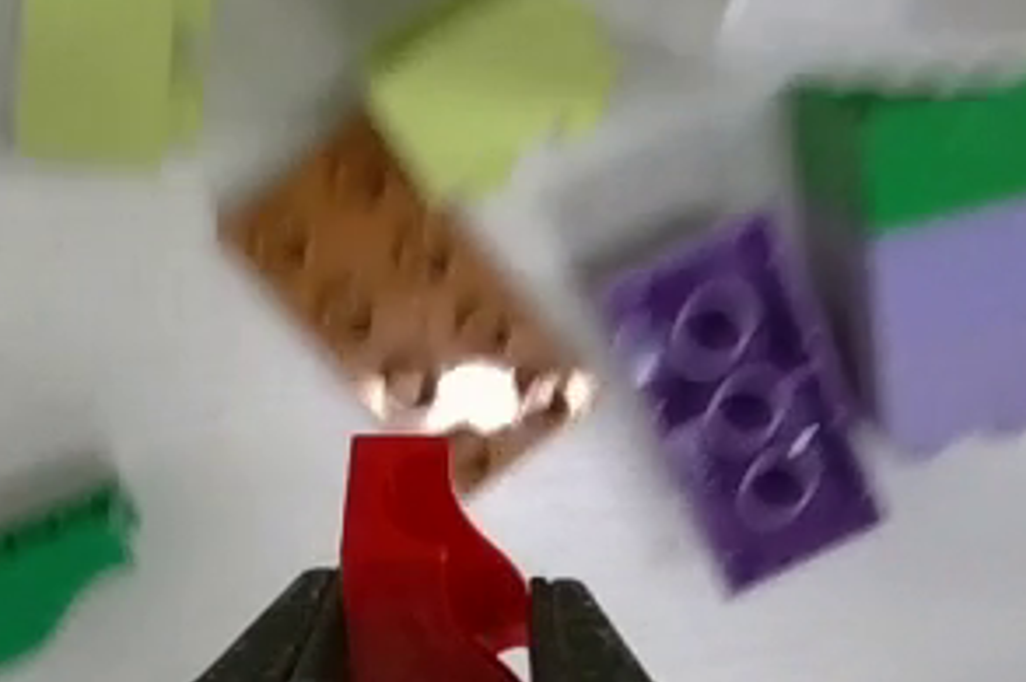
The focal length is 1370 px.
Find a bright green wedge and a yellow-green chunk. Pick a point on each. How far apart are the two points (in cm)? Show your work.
Bright green wedge: pixel (40, 571), depth ≈ 22.7 cm
Yellow-green chunk: pixel (110, 33), depth ≈ 17.9 cm
Offset across the image ≈ 7.9 cm
Depth offset = 22.7 - 17.9 = 4.8 cm
Distance = √(offset across the image² + depth offset²) = √(7.9² + 4.8²) = 9.2 cm
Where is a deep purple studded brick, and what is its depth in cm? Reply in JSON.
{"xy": [747, 396], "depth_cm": 22.9}
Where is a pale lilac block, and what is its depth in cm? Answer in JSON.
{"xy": [968, 323], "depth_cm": 21.6}
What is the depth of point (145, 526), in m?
0.242
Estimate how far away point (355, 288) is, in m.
0.219
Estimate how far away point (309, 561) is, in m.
0.250
